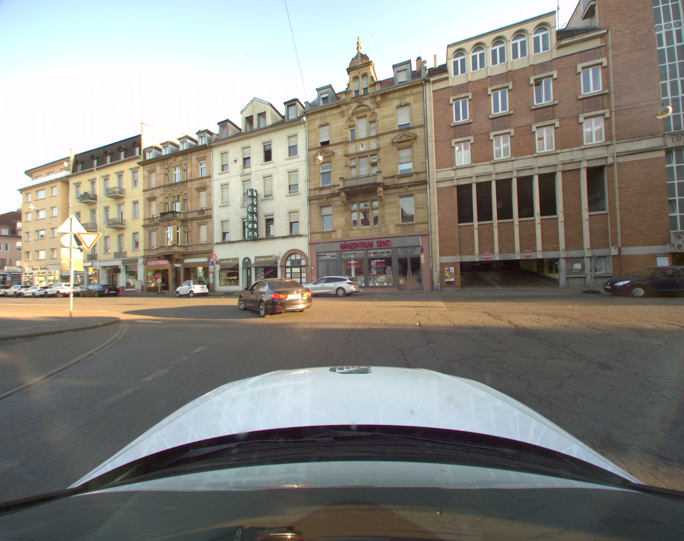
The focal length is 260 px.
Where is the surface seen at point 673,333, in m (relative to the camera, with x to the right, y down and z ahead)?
(7.06, 1.37, 5.53)

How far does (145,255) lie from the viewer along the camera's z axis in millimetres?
31564

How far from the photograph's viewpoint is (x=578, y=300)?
11.0 metres

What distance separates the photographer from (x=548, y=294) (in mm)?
15294

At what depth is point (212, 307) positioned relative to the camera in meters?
13.0

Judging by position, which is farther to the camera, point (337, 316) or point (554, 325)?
point (337, 316)

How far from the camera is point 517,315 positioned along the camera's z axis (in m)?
7.86

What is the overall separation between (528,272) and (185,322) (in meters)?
27.9

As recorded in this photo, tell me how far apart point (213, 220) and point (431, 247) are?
2275 cm

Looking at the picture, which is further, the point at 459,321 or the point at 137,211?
the point at 137,211

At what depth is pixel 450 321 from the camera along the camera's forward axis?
7.22m

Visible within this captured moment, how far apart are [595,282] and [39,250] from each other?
68.7 meters

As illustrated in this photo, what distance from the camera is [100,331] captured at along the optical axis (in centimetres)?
834

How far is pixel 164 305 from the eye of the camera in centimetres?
1531

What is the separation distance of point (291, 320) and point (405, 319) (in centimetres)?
373

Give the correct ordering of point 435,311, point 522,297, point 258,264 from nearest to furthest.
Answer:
1. point 435,311
2. point 522,297
3. point 258,264

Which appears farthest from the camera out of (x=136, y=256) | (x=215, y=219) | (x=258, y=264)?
(x=136, y=256)

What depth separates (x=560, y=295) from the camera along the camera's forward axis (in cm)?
1413

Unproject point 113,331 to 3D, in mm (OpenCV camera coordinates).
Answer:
(-7507, 1997, 8252)

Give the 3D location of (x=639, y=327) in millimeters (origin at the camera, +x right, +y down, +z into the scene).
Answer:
(6919, 1362, 6053)

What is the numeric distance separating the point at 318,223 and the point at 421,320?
1770 cm

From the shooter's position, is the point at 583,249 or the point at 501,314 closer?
the point at 501,314

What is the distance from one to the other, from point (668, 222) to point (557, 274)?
20.0 feet
